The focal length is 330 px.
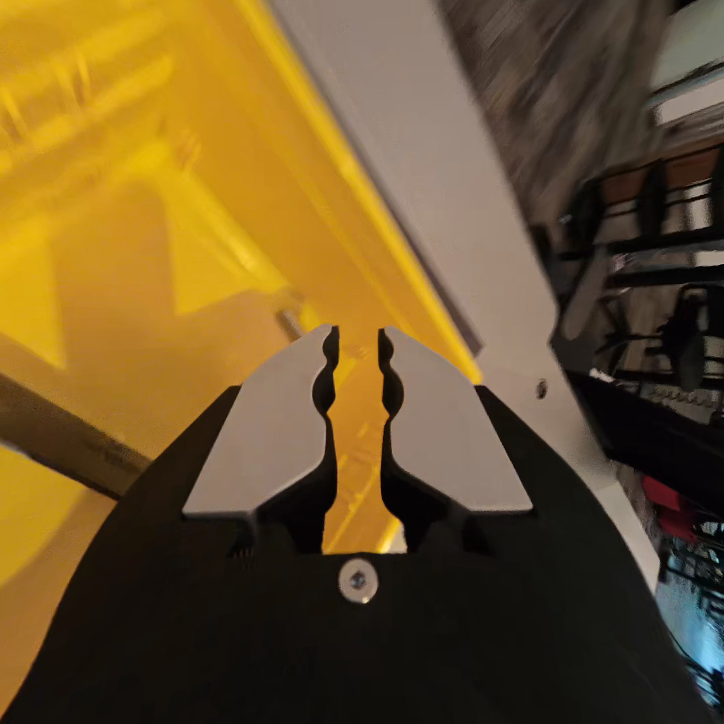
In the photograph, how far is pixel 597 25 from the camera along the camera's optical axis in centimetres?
201.6

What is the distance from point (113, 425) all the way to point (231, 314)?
0.085m

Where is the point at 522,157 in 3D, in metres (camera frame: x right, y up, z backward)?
(0.817, 1.053, -1.654)

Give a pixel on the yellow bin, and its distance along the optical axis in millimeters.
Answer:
[116,166], 161 millimeters

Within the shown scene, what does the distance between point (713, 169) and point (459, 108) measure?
2.021 metres

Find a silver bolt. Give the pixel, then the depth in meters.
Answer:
[287, 320], 0.225 meters

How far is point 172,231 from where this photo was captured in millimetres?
180

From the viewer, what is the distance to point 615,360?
7.902ft

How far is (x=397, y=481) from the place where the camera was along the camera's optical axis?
0.072 metres

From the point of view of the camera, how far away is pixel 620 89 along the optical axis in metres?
2.338

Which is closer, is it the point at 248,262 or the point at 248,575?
the point at 248,575

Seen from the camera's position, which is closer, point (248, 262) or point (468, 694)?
point (468, 694)

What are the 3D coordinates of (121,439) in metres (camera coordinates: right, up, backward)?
(-0.126, -0.040, -0.177)

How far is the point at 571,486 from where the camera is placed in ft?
0.229

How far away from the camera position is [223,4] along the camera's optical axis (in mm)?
100

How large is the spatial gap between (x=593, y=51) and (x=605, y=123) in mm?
432

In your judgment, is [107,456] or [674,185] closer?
[107,456]

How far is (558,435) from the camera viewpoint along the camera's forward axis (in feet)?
1.956

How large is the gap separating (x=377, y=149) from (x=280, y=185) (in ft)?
0.475
